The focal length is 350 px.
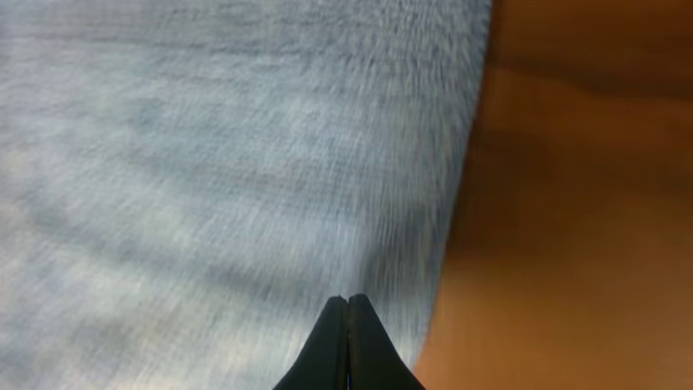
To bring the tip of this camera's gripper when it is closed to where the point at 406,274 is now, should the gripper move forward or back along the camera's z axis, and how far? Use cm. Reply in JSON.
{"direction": "forward", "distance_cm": 2.0}

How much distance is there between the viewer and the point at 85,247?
15.2 cm

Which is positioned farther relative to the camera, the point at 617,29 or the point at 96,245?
the point at 96,245

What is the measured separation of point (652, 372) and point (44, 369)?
0.828 ft

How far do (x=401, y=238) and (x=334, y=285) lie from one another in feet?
0.097

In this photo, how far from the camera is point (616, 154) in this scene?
9.1 cm

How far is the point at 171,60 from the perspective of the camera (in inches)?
4.95

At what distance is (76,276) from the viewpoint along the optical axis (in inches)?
6.17

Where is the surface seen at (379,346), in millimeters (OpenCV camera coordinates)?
(7, 29, 66)

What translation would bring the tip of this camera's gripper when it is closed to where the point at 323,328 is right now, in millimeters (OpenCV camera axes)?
(-4, -6, -21)

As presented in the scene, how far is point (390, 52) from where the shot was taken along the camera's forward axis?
0.102 metres

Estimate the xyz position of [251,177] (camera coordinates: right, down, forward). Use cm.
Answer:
(-3.2, -0.6, 12.4)

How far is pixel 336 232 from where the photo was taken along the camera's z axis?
0.118m

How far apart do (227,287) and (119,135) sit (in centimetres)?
7.4

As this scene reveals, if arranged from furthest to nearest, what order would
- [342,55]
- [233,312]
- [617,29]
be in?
[233,312], [342,55], [617,29]

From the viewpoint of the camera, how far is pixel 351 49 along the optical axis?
105mm

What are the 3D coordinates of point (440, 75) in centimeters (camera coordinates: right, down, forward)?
(2.7, -3.3, 9.8)

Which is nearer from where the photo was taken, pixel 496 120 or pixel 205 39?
pixel 496 120

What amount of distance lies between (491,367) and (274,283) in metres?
0.080

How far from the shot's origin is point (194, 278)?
5.45 inches

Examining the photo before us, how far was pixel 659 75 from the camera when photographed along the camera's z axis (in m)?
0.084

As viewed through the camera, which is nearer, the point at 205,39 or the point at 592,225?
the point at 592,225

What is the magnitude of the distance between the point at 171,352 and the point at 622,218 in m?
0.170

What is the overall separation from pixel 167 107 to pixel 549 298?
0.145 meters

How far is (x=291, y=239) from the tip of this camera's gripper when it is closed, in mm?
38

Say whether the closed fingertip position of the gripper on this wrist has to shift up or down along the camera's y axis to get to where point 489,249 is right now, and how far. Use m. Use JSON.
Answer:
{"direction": "up", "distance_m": 0.018}

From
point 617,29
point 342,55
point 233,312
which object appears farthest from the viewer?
point 233,312
